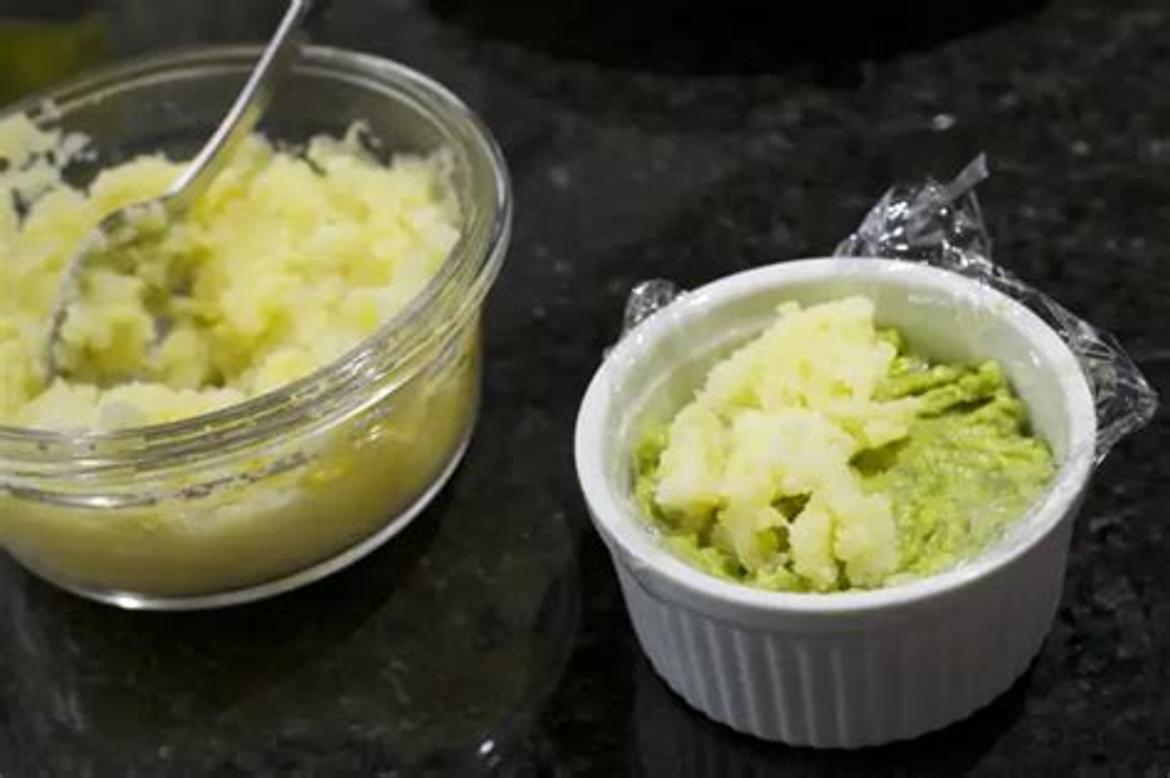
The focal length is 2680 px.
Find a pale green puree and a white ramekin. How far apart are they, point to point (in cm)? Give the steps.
Pale green puree: pixel (912, 470), depth ≈ 49.1 cm
White ramekin: pixel (842, 631), depth ≈ 46.4 cm
Offset across the image ≈ 3.1 cm
Depth offset = 49.1 - 46.4 = 2.7 cm
Straight-line distance = sqrt(offset across the image^2 + depth offset^2) = sqrt(3.1^2 + 2.7^2) = 4.1 cm
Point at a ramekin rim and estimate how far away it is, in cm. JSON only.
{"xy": [818, 603], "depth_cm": 46.2}
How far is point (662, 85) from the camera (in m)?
0.681
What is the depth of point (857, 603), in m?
0.461
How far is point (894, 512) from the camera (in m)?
0.482
